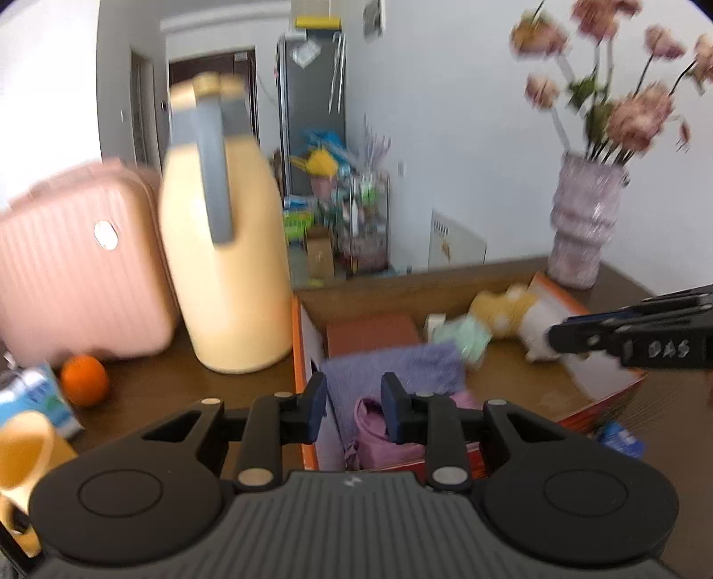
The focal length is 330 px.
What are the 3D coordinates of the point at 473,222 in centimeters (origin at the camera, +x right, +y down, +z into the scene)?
(45.7, -29.4, 120.9)

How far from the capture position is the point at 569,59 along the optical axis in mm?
554

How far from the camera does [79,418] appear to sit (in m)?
0.273

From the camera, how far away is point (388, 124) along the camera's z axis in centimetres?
179.9

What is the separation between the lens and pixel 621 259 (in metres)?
0.592

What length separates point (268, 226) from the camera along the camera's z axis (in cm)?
31.7

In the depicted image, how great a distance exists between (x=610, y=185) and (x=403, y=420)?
0.565 metres

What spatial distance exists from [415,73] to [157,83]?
334.7 centimetres

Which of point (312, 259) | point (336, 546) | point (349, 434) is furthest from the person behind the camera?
point (312, 259)

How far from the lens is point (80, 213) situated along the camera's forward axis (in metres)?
0.257

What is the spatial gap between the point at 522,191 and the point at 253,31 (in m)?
4.190

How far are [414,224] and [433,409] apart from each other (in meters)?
1.700

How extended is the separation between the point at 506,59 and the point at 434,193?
741 millimetres

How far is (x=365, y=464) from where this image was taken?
0.209m

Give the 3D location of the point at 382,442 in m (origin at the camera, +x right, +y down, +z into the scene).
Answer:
(0.018, 0.097, 0.212)

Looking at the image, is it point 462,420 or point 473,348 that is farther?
point 473,348

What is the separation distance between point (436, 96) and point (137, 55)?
307.2 cm

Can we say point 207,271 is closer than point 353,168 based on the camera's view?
Yes

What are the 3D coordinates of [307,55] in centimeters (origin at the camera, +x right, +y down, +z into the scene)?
(-39.5, -201.6, 220.7)

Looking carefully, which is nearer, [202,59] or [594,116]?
[594,116]

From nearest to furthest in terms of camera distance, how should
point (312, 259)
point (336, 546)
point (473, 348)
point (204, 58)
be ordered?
1. point (336, 546)
2. point (473, 348)
3. point (312, 259)
4. point (204, 58)

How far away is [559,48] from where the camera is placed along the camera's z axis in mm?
234

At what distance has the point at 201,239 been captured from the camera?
0.279m
